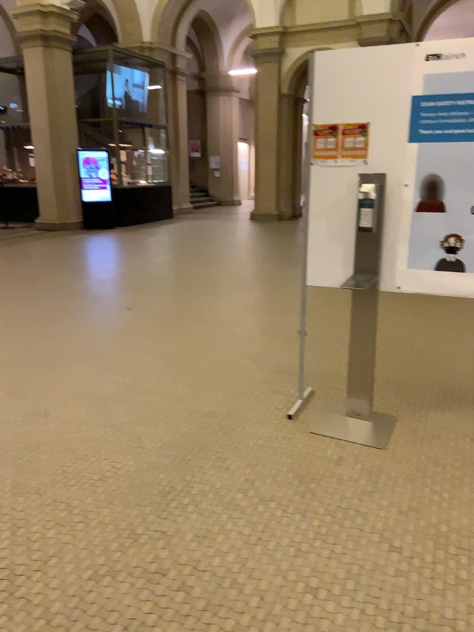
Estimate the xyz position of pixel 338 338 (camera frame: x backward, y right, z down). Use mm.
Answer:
(-4328, 844, 241)

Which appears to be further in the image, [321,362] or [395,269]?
[321,362]

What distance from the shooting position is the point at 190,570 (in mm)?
1855

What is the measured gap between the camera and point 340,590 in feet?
5.79

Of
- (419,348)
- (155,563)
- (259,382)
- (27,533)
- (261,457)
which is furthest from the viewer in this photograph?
(419,348)

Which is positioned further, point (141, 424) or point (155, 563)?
point (141, 424)

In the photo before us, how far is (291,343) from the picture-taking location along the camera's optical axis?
13.8 ft

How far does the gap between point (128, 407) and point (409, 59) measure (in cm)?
239

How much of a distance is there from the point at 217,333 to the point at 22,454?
2.11 metres

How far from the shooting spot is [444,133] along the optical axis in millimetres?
2508

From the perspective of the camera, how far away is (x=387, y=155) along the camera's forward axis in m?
2.62

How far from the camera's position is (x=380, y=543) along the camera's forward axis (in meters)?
1.98

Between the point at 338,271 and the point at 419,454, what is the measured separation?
1.02 meters

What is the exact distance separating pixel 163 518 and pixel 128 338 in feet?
7.77

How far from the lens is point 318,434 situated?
110 inches

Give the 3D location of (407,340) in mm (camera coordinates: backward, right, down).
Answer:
(-4281, 1400, 259)

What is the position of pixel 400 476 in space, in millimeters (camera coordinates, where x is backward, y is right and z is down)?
(-2404, 752, 768)

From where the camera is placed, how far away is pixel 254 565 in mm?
1877

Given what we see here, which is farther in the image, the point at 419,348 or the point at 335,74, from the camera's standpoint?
the point at 419,348

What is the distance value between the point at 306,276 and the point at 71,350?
2.08m

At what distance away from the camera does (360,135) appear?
2.67m

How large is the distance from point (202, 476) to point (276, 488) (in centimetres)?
35

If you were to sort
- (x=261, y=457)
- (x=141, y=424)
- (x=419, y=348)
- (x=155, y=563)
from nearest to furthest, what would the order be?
1. (x=155, y=563)
2. (x=261, y=457)
3. (x=141, y=424)
4. (x=419, y=348)
